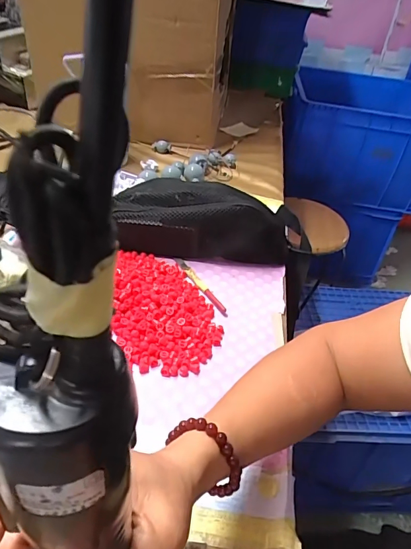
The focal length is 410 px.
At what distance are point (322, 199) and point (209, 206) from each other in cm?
111.6

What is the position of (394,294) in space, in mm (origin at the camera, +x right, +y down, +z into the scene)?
(593, 63, 1299)

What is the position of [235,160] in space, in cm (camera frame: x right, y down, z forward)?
(6.4, -24.2, 88.3)

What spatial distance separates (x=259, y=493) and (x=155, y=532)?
20.7 centimetres

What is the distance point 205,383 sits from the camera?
43.7 centimetres

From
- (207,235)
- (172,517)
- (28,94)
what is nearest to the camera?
(172,517)

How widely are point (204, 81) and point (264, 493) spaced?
79.8 cm

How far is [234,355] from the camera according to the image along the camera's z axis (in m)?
0.472

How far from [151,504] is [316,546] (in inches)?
12.92

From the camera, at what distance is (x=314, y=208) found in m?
1.513

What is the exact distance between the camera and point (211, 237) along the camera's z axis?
581 mm

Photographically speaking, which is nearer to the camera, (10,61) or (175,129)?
(175,129)

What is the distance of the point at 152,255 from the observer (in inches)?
23.41

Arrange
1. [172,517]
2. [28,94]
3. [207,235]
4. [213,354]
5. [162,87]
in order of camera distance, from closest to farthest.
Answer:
1. [172,517]
2. [213,354]
3. [207,235]
4. [162,87]
5. [28,94]

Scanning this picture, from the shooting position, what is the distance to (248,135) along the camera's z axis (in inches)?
40.96

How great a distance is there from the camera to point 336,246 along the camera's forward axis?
4.245 feet

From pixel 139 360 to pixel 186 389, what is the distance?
60 mm

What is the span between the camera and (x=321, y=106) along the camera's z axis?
1544 millimetres

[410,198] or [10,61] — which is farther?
[410,198]

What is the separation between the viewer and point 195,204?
0.588 metres

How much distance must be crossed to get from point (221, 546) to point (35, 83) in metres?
1.095

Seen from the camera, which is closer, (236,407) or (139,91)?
(236,407)

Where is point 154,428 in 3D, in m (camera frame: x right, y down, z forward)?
(-0.048, 0.147, 0.395)
